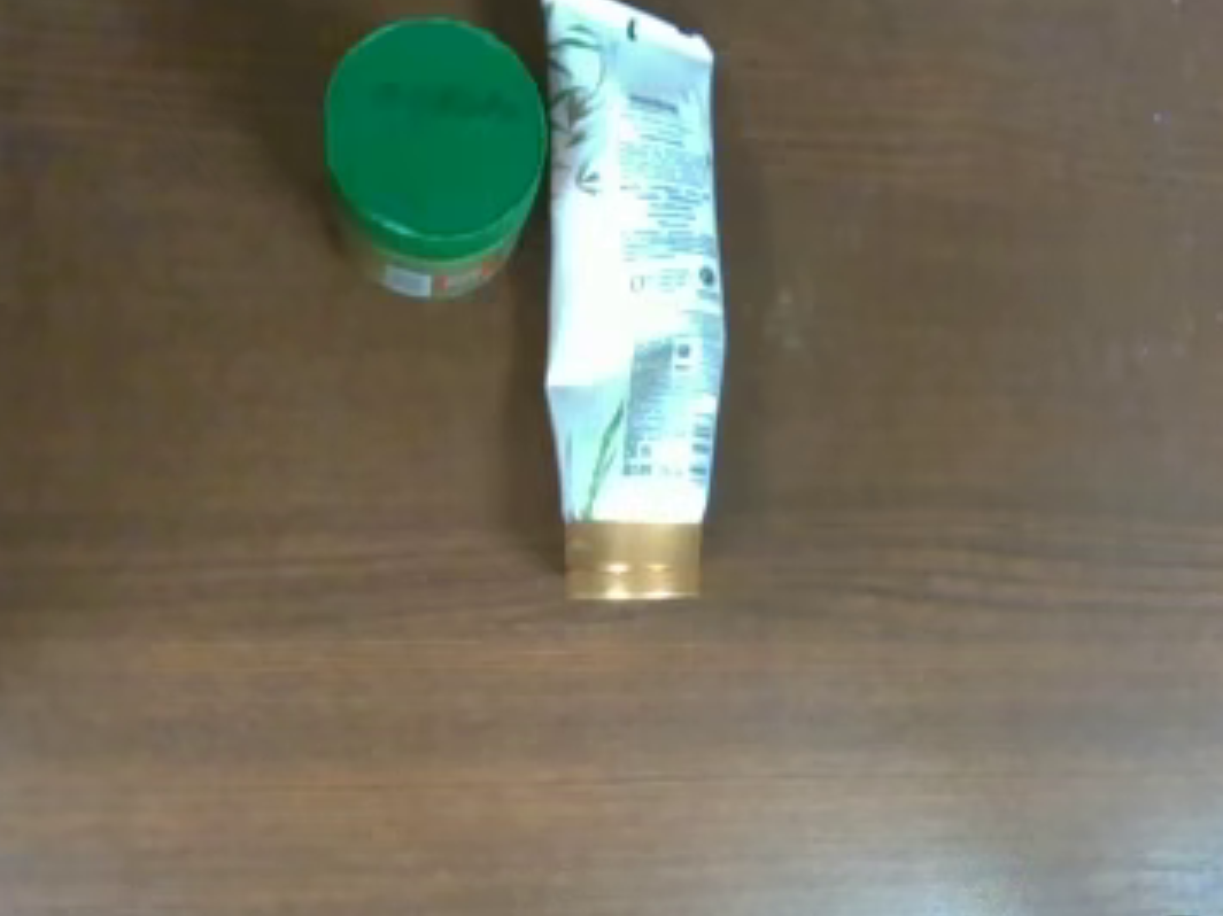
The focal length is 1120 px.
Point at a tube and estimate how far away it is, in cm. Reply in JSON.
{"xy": [635, 352], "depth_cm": 38.6}
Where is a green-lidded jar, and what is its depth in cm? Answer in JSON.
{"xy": [435, 108], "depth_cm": 32.8}
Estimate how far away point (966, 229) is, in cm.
44.5
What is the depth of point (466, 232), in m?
0.332
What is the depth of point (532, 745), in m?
0.424
